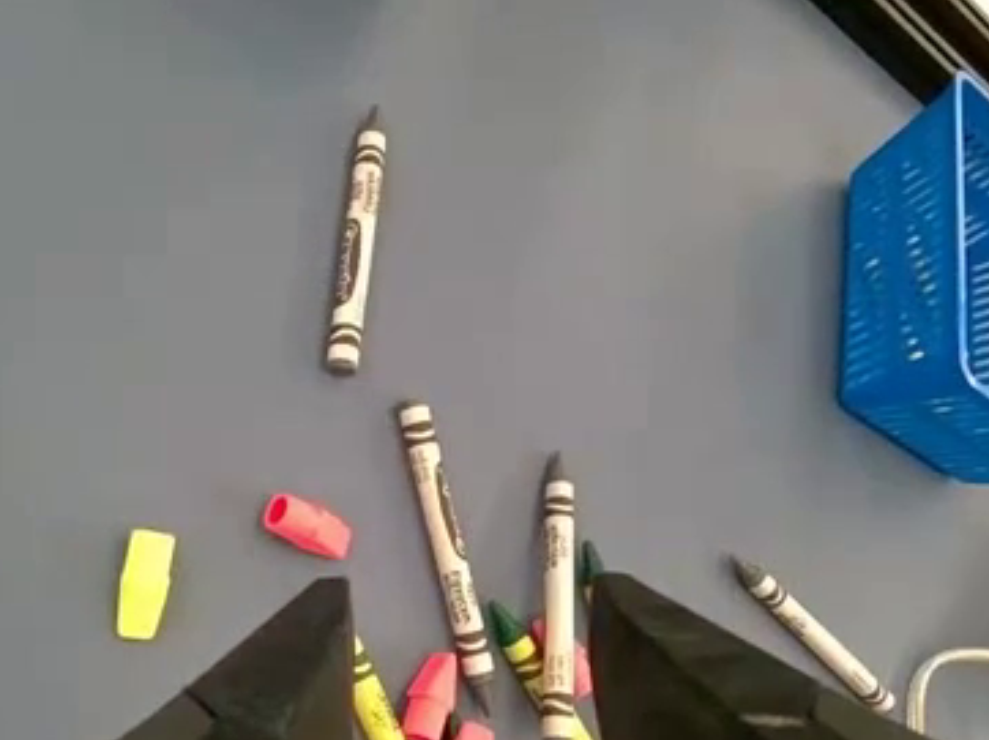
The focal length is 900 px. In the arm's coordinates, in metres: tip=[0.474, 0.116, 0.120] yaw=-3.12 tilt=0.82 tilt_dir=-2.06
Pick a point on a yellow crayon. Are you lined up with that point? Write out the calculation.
Yellow crayon: at (375, 716)
Where the gripper would land if lowered straight down: (196, 707)
Error right in the image ≈ 0.044 m
Error up in the image ≈ 0.000 m
Image right, in the arm's axes = (cos(yaw), sin(yaw)) = (cos(-3.12), sin(-3.12)) = (-1.000, -0.022)
Image up, in the arm's axes = (-sin(yaw), cos(yaw)) = (0.022, -1.000)
Move = error right × image right + error up × image up = 0.044 × (-1.000, -0.022) + 0.000 × (0.022, -1.000) = (-0.044, -0.001) m
Target = tip + move = (0.474, 0.116) + (-0.044, -0.001) = (0.430, 0.115) m
Length of the move = √((-0.044)² + (-0.001)²) = 0.044 m
Lined up (within 0.02 m)? 0.044 ≥ 0.02, so no
